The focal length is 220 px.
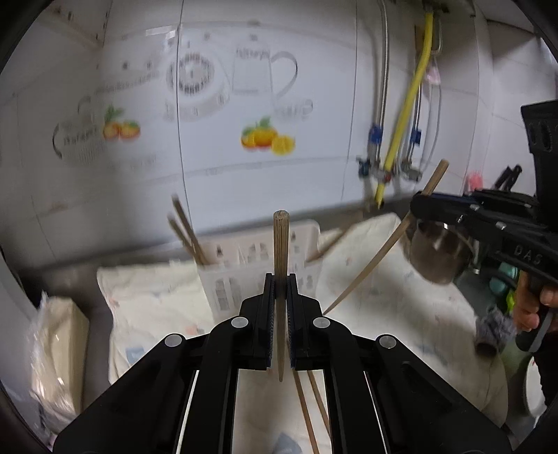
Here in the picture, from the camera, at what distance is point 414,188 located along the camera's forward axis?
0.56 m

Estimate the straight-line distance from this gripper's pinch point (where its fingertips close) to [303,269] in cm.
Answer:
17.7

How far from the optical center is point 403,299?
1.184ft

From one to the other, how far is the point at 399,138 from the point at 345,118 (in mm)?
148

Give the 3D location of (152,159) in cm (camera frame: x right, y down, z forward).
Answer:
(-18.7, -9.7, 26.3)

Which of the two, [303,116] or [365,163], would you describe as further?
[365,163]

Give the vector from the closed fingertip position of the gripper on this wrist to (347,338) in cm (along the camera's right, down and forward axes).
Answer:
(2.4, 0.6, -6.3)

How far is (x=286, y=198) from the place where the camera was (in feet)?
1.31

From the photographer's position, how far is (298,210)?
0.42m

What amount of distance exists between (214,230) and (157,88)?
10.07 inches

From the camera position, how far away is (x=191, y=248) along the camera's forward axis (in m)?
0.21

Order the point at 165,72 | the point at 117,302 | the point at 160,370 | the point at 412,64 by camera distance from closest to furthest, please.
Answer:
1. the point at 160,370
2. the point at 165,72
3. the point at 117,302
4. the point at 412,64

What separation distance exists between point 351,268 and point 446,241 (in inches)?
11.12

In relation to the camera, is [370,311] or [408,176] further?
[408,176]

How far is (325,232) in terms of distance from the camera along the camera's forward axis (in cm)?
44.9

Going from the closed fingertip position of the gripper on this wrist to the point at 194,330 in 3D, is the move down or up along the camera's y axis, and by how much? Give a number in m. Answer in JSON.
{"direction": "down", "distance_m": 0.134}

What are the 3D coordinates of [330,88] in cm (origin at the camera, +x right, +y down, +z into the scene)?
(8.8, -24.2, 31.8)

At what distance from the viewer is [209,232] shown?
36.5 cm

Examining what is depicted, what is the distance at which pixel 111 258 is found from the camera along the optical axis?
0.906 ft

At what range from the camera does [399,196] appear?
20.89 inches

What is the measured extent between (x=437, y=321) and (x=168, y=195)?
530mm

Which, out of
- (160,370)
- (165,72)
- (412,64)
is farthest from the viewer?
(412,64)

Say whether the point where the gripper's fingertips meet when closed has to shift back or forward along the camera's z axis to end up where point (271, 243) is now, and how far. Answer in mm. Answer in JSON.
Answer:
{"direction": "forward", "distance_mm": 197}

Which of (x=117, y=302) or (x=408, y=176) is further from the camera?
(x=408, y=176)

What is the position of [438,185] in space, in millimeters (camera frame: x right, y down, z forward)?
(453, -116, 487)

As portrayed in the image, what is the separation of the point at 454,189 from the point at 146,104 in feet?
2.33

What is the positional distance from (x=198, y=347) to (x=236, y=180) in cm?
29.9
